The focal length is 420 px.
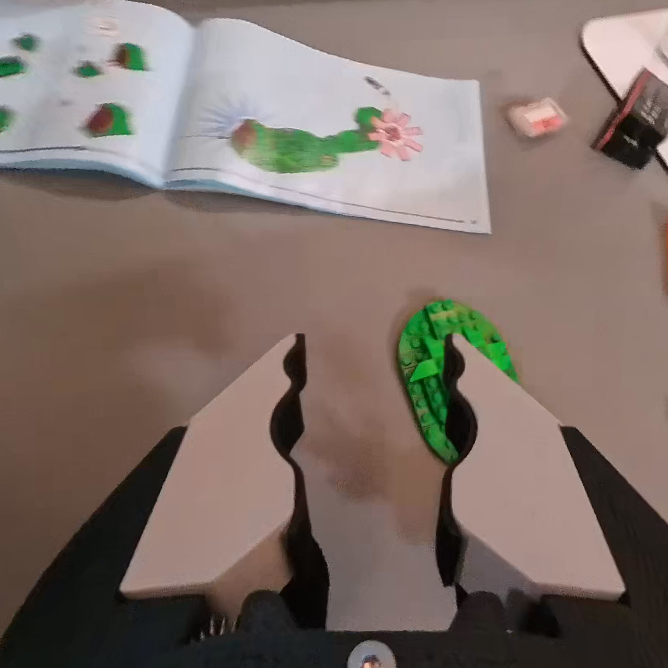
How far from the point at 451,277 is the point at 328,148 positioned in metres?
0.111

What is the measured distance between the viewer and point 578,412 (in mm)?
226

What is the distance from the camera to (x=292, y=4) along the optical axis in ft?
1.074

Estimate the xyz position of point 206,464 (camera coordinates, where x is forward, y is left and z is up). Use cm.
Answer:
(8.5, 2.5, -2.6)

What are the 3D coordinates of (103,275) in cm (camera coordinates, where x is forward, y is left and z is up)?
(23.1, 11.4, 2.8)

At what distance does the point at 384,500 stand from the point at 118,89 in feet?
0.877

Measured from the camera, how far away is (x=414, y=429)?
0.213 m

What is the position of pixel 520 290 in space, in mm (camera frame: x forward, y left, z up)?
(254, -117, 25)

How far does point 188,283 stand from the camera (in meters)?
0.234

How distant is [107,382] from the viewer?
210mm

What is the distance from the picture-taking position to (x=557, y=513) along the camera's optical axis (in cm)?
6.7

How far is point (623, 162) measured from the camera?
304 mm

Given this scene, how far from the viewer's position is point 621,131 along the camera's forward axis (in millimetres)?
299

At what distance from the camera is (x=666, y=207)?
0.295m

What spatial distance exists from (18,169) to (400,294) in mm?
213
